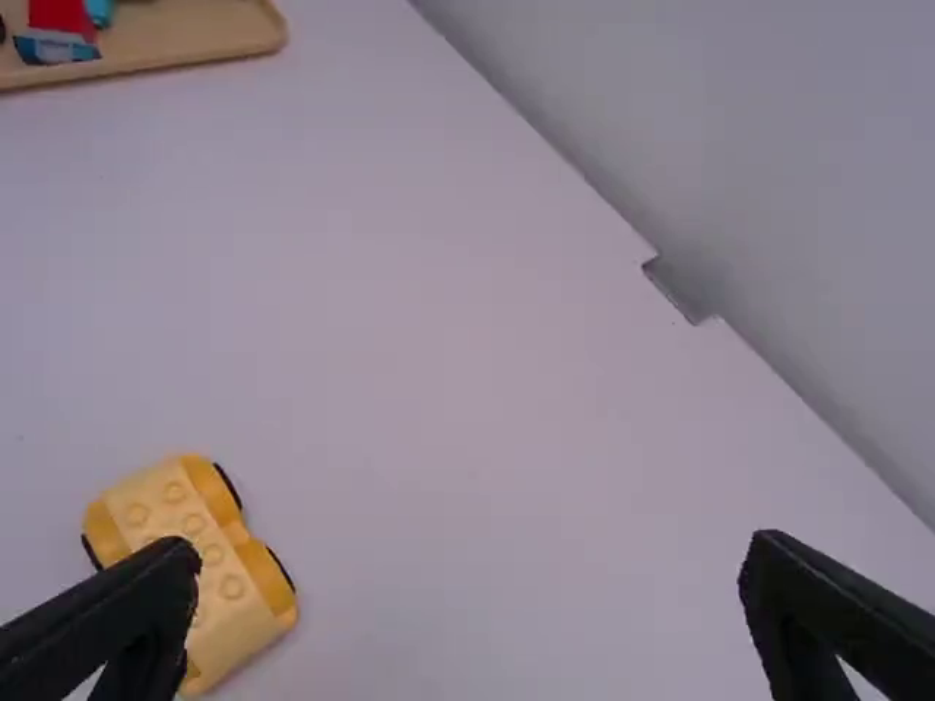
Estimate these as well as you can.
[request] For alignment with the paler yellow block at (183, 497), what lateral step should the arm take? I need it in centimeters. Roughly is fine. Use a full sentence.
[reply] Lining my fingers up with the paler yellow block at (183, 497) takes a sideways move of 12 centimeters left.
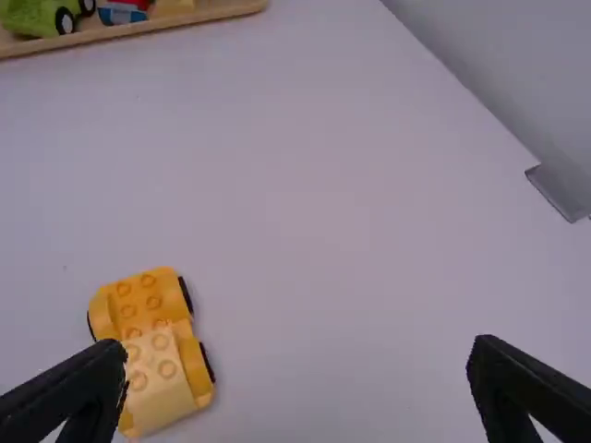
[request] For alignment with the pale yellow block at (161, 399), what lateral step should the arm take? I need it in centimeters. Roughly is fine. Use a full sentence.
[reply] Lining my fingers up with the pale yellow block at (161, 399) takes a sideways move of 7 centimeters left.
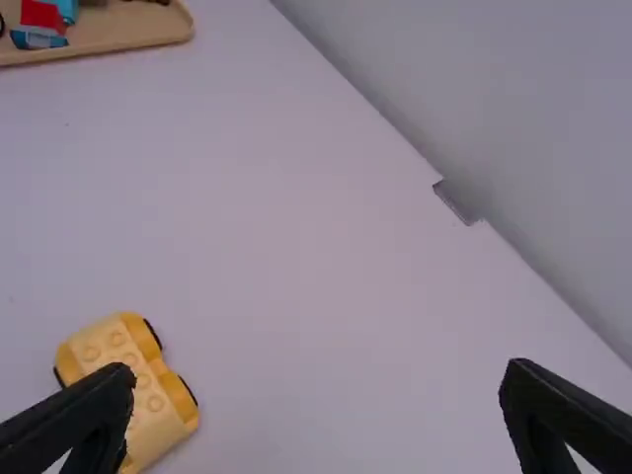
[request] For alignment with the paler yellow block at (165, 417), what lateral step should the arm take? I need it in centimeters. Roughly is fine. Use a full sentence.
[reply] Lining my fingers up with the paler yellow block at (165, 417) takes a sideways move of 9 centimeters left.
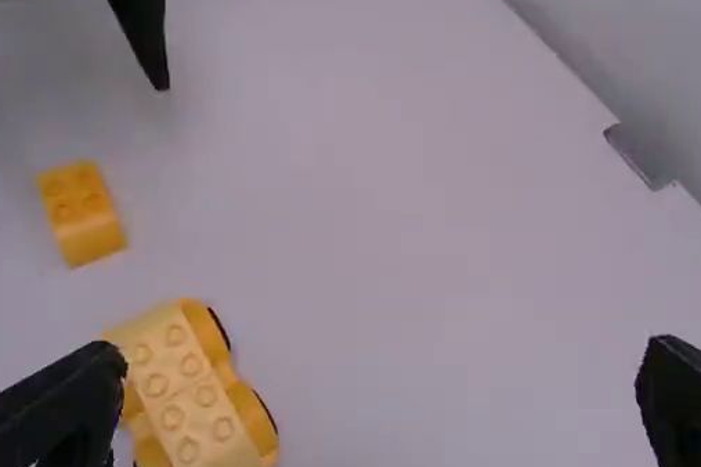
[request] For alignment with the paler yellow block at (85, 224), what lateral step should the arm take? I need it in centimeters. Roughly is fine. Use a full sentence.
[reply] Lining my fingers up with the paler yellow block at (85, 224) takes a sideways move of 16 centimeters left.
